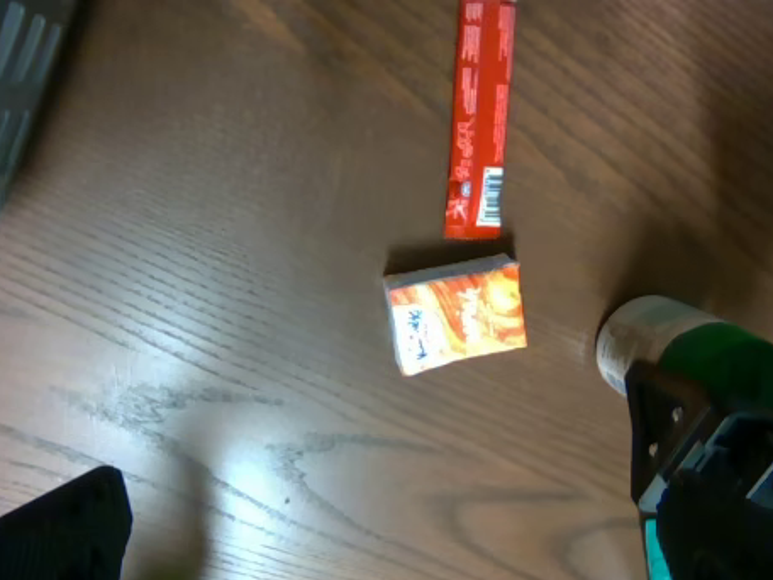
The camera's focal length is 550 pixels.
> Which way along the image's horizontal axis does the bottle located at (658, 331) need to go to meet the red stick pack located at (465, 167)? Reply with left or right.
Left
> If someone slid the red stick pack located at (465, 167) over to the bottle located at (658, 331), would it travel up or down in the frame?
Down
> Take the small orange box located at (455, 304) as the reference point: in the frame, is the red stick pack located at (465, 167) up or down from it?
Up
